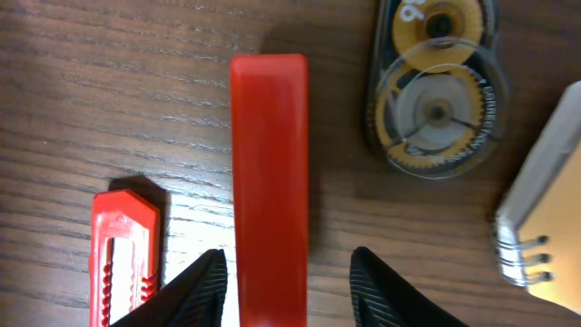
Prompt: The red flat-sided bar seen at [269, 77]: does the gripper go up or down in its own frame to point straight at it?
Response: up

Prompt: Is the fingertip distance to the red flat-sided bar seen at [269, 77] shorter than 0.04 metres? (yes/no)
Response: no

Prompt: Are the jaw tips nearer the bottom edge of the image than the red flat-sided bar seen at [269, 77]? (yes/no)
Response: yes

